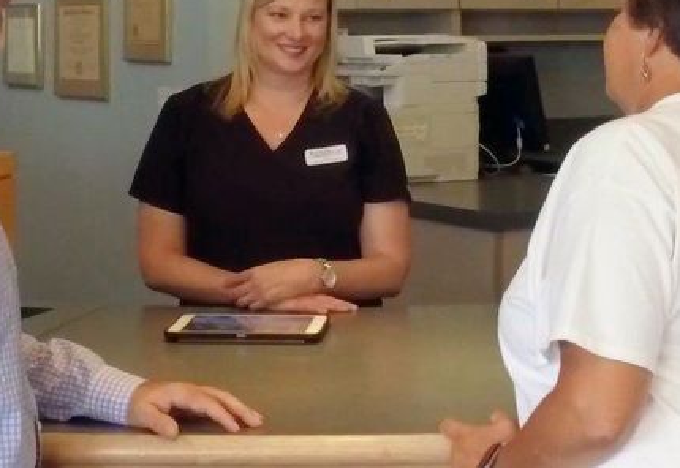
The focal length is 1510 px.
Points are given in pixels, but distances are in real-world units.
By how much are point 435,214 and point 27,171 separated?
6.46 feet

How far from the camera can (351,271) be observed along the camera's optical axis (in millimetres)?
2668

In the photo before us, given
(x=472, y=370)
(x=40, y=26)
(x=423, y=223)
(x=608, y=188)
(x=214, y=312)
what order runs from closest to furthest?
(x=608, y=188) < (x=472, y=370) < (x=214, y=312) < (x=423, y=223) < (x=40, y=26)

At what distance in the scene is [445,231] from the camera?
4.29m

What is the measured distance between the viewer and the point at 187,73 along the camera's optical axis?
187 inches

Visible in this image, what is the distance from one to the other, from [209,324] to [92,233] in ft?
10.1

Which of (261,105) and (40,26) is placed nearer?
(261,105)

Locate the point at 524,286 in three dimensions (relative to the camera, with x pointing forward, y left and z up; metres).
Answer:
(1.56, -0.19, -0.05)

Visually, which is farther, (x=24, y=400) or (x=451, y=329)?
(x=451, y=329)

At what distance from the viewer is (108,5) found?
5110 millimetres

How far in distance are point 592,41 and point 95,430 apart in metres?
4.56

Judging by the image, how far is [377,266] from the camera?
8.89ft

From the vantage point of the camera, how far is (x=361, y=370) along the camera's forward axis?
6.64 feet

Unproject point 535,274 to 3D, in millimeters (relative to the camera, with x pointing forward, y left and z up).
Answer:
(1500, -192, -39)

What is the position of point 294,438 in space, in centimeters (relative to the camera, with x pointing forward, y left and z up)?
(171, 5, -23)

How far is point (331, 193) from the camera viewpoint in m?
2.75

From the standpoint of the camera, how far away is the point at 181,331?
7.28 ft

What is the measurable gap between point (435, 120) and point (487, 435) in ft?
10.2

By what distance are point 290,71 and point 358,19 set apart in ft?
8.34

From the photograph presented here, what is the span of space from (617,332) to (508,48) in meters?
4.51

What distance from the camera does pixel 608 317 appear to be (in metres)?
1.37

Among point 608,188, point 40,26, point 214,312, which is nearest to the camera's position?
point 608,188
